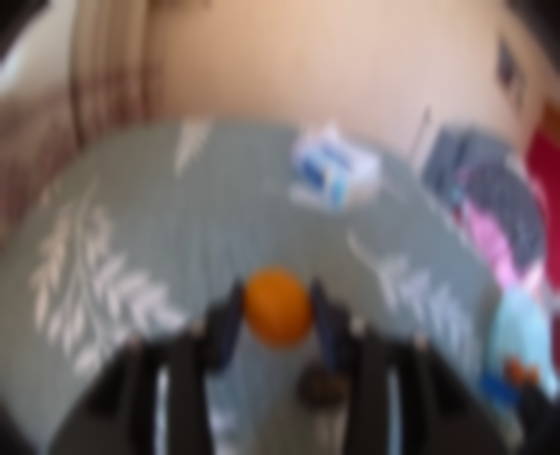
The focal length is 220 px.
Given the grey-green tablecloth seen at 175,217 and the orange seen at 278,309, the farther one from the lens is the grey-green tablecloth.
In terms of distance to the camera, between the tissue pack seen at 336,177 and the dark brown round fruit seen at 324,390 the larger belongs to the tissue pack.
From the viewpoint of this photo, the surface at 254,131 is 39cm away.
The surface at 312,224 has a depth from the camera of 25cm.
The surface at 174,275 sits 18cm from the camera.
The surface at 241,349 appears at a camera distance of 15cm.
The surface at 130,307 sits 15cm from the camera.
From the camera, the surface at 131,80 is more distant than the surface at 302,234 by 16cm.
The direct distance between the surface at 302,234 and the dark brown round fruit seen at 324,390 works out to 16cm.
